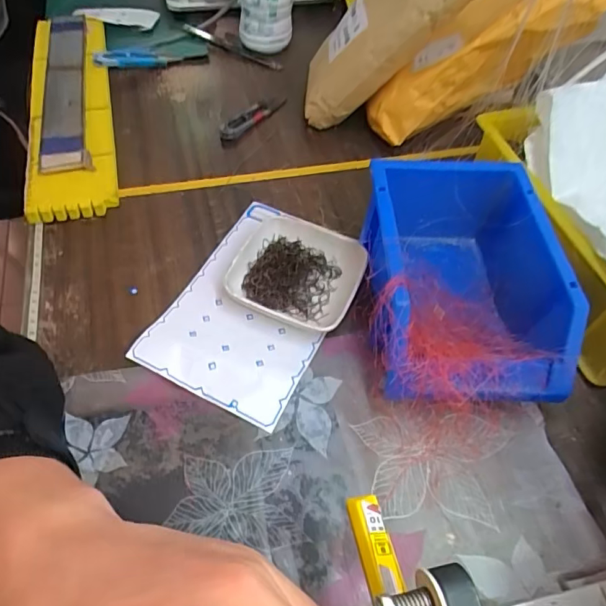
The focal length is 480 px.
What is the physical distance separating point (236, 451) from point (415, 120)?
36.5 cm

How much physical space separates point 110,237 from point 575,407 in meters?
0.39

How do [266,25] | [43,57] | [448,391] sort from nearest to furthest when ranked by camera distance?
1. [448,391]
2. [43,57]
3. [266,25]

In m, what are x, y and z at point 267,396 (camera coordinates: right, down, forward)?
(-0.026, 0.065, 0.333)

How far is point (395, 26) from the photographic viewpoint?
0.45 metres

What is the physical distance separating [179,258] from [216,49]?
366 millimetres

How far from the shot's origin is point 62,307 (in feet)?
1.20

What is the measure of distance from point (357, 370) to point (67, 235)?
27.9 cm

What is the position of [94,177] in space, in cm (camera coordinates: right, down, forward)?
(-19.9, -11.9, 44.3)

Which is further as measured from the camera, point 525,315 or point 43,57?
point 43,57

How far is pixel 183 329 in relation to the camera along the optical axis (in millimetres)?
362

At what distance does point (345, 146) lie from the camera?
1.715ft

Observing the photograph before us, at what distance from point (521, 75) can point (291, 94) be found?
0.24m

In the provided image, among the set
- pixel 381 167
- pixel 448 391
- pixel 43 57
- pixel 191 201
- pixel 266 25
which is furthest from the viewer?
pixel 266 25

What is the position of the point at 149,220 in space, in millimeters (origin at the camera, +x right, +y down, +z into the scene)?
(-142, -75, 432)

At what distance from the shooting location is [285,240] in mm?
422

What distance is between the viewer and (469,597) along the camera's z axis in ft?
0.52

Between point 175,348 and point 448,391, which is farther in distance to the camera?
point 175,348

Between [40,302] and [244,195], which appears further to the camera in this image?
[244,195]

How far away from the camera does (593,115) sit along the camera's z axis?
1.324ft

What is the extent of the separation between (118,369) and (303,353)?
0.14 m

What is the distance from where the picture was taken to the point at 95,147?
47.3 cm

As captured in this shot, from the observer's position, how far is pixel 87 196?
16.84 inches
